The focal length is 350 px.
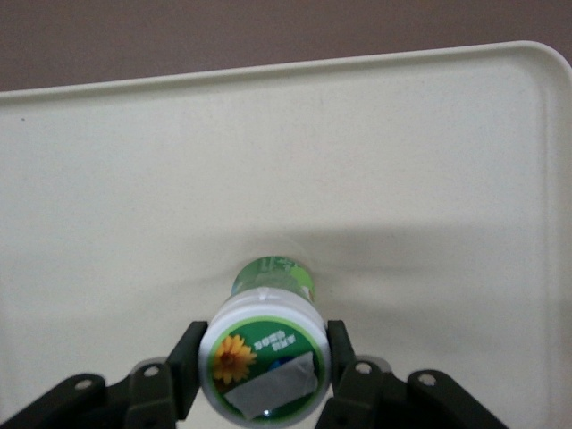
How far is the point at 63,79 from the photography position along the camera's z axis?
0.682 ft

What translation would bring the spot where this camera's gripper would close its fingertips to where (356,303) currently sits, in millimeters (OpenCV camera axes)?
(53, 4, 69)

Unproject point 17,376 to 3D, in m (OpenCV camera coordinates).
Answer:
(-0.180, 0.107, 0.225)

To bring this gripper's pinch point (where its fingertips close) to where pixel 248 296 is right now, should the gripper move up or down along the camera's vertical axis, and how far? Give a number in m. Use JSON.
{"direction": "up", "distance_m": 0.020}

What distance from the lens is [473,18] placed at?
0.680 ft

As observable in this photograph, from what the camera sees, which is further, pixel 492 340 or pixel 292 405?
pixel 492 340

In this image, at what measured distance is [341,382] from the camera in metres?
0.099

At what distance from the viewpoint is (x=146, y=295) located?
221 millimetres

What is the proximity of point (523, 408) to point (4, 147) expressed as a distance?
0.377 meters

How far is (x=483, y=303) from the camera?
224 millimetres

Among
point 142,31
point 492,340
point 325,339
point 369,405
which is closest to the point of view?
point 369,405

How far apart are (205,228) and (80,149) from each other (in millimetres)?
90

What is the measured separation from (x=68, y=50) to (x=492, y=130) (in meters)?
0.264

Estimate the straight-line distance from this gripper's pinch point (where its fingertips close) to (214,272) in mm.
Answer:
77

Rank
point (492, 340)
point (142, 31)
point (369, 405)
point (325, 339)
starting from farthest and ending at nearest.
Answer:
1. point (492, 340)
2. point (142, 31)
3. point (325, 339)
4. point (369, 405)

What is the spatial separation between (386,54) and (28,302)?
0.274m

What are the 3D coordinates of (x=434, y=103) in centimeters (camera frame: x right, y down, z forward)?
(8.9, -6.9, 21.1)

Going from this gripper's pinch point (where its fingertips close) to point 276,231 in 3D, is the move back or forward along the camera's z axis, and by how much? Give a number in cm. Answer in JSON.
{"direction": "forward", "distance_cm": 6.3}

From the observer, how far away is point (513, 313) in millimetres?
225

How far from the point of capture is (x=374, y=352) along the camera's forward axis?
22.7cm

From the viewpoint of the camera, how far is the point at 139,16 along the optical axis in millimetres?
205

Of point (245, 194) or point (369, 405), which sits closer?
point (369, 405)

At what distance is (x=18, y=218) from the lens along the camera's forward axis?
21.5 centimetres

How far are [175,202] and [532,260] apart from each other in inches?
9.13

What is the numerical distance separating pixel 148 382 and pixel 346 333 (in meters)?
0.070

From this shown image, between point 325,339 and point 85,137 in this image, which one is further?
point 85,137

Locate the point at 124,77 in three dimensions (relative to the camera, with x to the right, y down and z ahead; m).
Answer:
(-0.101, -0.084, 0.208)
